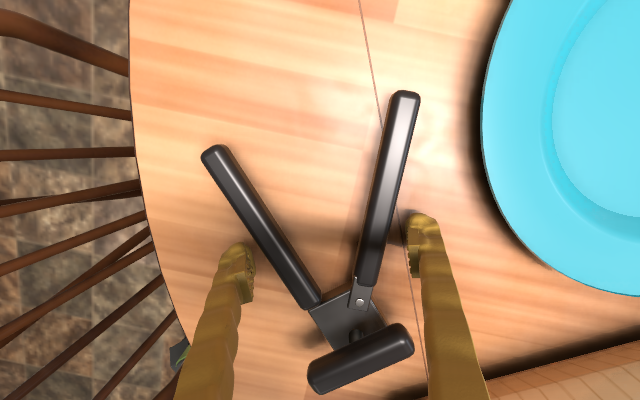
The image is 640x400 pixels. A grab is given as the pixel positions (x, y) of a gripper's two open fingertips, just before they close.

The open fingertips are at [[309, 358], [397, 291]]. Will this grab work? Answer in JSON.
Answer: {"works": true}

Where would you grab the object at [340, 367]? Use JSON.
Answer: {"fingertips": [[304, 360], [417, 310]]}

